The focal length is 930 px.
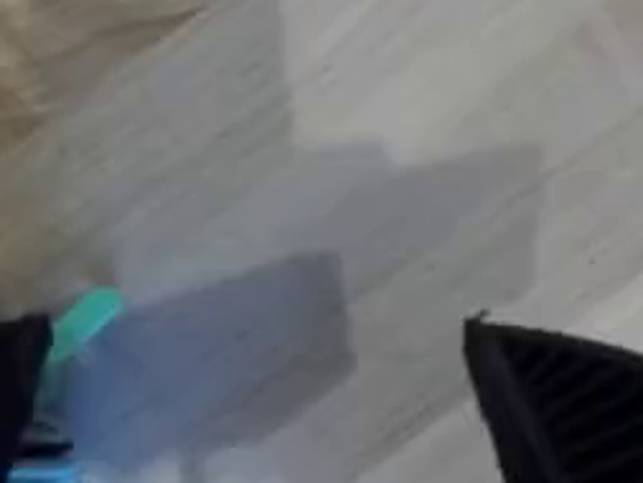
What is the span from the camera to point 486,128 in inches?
10.06

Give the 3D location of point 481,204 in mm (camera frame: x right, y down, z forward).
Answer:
(44, -10, 262)

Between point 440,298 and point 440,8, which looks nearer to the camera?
point 440,8

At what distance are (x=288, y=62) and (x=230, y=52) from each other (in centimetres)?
1.5

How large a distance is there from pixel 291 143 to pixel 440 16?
0.05 meters

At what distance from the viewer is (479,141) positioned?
0.26 meters

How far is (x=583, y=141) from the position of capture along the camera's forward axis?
0.27m

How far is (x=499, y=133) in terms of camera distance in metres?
0.26

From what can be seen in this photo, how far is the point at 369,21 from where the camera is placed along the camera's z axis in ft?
0.78

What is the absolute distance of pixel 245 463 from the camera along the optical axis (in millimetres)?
264

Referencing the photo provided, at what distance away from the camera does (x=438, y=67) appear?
24.7 cm

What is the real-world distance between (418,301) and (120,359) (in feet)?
0.28

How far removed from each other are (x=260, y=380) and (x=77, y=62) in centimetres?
9.9

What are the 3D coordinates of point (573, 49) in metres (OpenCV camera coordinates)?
(0.067, -0.051, 0.256)

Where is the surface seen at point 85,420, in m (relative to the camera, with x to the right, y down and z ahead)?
(-0.064, 0.049, 0.247)

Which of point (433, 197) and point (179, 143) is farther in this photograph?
point (433, 197)

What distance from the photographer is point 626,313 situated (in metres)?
0.28

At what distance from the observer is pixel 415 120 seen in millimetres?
249

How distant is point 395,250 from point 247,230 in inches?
1.66

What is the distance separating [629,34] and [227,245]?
0.401ft
